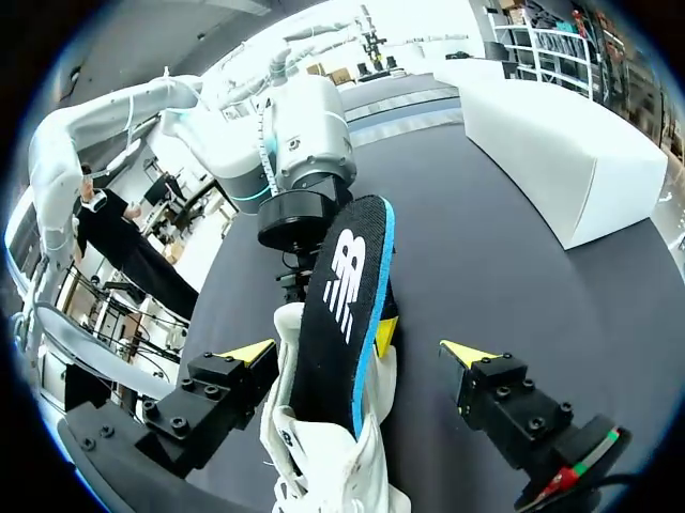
closer to viewer the point at (347, 252) vs the point at (379, 302) - the point at (379, 302)
Euclidean the point at (379, 302)–the insole at (343, 305) - 2.4 centimetres
the insole at (343, 305) z-depth - 11.5 centimetres
depth to the point at (424, 191) - 35.3 centimetres
viewer distance to the point at (254, 296) - 34.8 centimetres
